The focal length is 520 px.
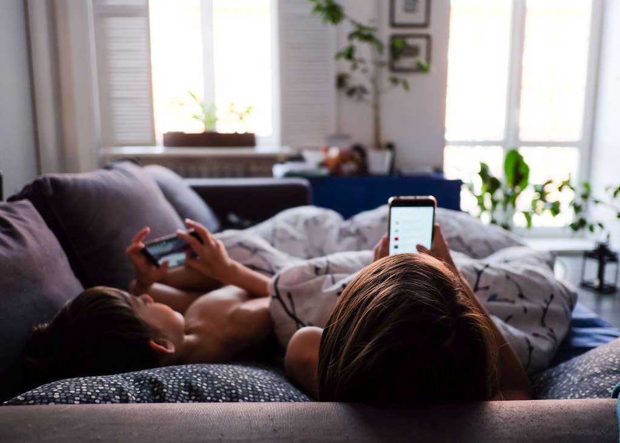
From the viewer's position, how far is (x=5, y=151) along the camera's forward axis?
2.27m

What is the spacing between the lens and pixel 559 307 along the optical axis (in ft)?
3.85

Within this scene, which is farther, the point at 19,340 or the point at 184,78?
the point at 184,78

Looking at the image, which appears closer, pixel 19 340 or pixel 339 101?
pixel 19 340

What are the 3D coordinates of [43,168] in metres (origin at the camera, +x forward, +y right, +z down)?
(2.85, -1.46, -0.29)

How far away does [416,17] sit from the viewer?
345 cm

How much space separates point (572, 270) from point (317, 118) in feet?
6.54

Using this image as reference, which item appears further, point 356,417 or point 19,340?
point 19,340

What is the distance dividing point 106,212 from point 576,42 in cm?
389

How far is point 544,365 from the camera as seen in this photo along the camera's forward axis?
108cm

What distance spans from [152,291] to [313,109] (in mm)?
2363

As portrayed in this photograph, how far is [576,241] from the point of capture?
4.09 m

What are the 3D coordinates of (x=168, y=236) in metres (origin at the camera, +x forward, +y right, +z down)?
(1.30, -0.36, 0.04)

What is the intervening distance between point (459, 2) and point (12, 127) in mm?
3123

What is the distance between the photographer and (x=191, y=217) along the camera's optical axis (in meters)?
1.99

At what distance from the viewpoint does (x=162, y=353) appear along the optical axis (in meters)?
0.90

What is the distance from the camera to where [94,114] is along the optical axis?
3254 mm

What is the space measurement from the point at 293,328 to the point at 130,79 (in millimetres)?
2736

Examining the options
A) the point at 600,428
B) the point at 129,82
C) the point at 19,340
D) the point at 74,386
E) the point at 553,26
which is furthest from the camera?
the point at 553,26

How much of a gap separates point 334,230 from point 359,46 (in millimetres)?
1975

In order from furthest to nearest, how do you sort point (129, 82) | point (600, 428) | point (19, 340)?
point (129, 82)
point (19, 340)
point (600, 428)

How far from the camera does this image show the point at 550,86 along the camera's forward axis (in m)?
4.00

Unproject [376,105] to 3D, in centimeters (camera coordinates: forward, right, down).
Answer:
(342, 44, -76)
